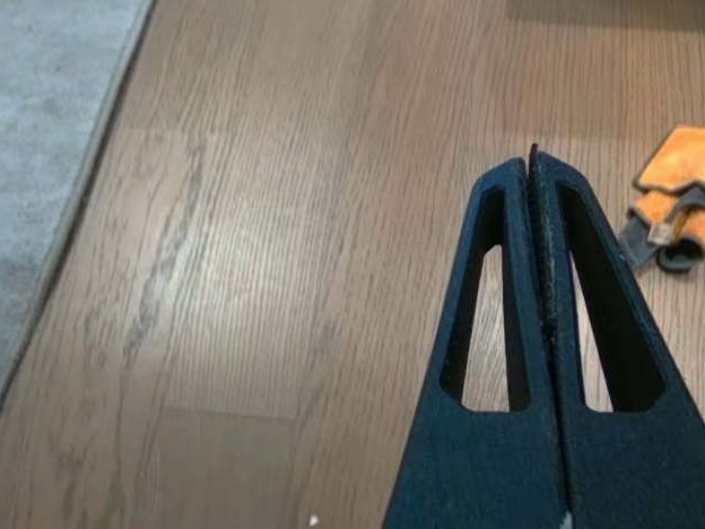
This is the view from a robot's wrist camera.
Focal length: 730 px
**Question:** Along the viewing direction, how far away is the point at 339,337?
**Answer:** Roughly 705 mm

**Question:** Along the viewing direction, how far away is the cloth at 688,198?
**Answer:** Roughly 641 mm

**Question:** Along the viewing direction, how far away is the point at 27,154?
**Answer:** Roughly 827 mm

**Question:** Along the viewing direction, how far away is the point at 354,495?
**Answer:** Roughly 650 mm

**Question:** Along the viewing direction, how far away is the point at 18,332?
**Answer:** Roughly 750 mm

